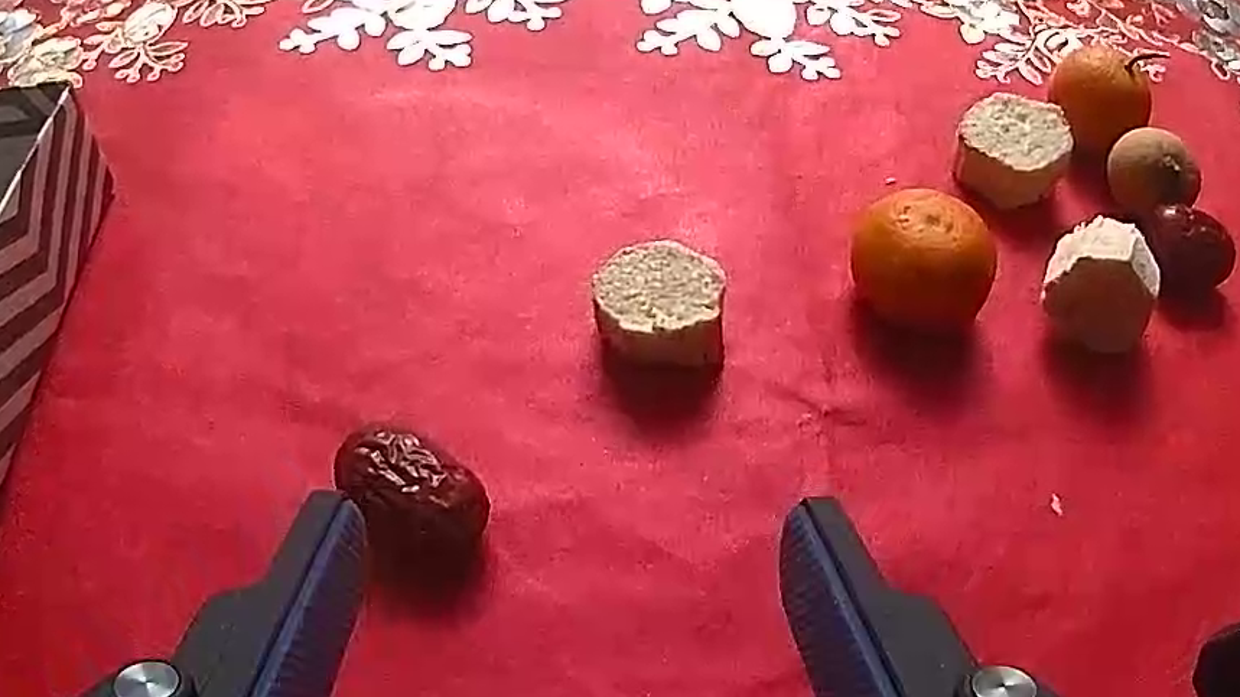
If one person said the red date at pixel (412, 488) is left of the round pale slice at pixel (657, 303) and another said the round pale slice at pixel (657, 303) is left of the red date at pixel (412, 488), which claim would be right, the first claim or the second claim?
The first claim.
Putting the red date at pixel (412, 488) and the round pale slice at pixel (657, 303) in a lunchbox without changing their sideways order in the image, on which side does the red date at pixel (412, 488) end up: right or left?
Left.
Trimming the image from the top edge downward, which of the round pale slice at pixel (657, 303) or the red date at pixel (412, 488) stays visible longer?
The red date.
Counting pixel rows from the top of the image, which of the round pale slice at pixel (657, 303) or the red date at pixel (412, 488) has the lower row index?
The round pale slice.
